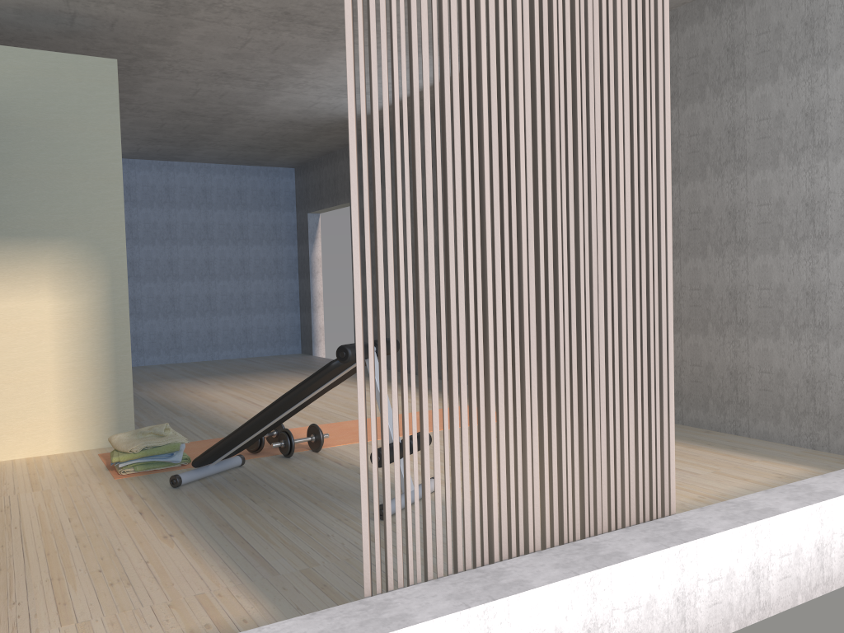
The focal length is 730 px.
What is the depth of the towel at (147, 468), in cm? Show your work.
Endpoints: (118, 473), (184, 462)
True size ≈ 39.0 cm
Apparent size = √((184 − 118)² + (473 − 462)²) = 67 px
Distance from the camera = focal length × true size ÷ apparent size = 730 × 39.0 ÷ 67 = 424.9 cm
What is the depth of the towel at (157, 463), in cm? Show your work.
Endpoints: (117, 470), (190, 458)
True size ≈ 43.0 cm
Apparent size = √((190 − 117)² + (470 − 458)²) = 74 px
Distance from the camera = focal length × true size ÷ apparent size = 730 × 43.0 ÷ 74 = 424.2 cm
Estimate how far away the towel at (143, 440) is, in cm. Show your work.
Endpoints: (112, 446), (178, 432)
True size ≈ 39.3 cm
Apparent size = √((178 − 112)² + (446 − 432)²) = 67 px
Distance from the camera = focal length × true size ÷ apparent size = 730 × 39.3 ÷ 67 = 428.2 cm
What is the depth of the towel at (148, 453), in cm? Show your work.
Endpoints: (111, 456), (182, 448)
True size ≈ 41.4 cm
Apparent size = √((182 − 111)² + (456 − 448)²) = 71 px
Distance from the camera = focal length × true size ÷ apparent size = 730 × 41.4 ÷ 71 = 425.7 cm
